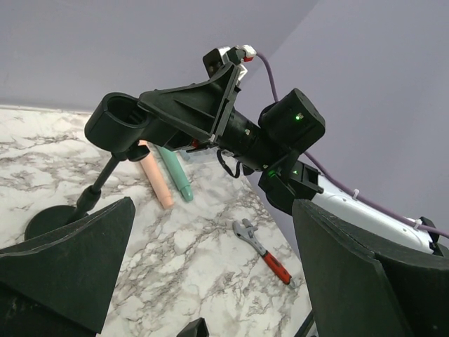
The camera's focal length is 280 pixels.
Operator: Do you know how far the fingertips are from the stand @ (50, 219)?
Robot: 16.6 in.
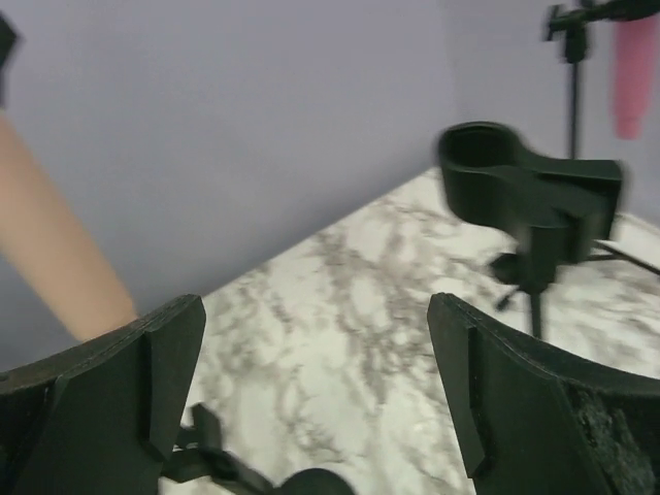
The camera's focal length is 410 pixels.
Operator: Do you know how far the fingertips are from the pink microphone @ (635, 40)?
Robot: 16.5 in.
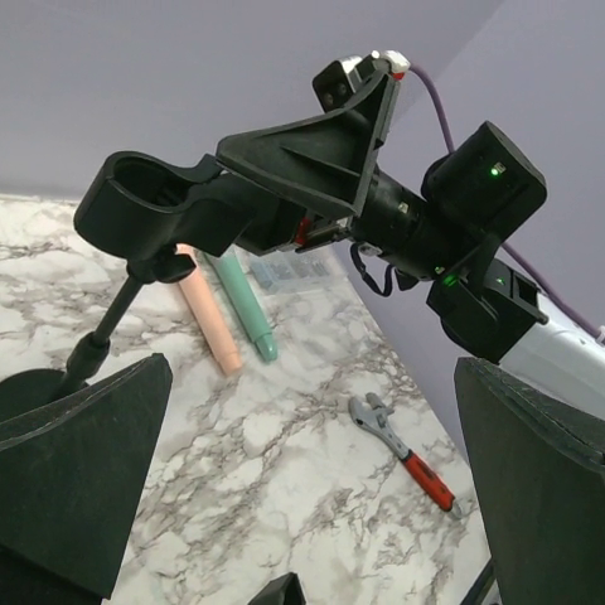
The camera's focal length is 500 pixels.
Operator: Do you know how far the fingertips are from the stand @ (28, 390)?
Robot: 16.6 in.
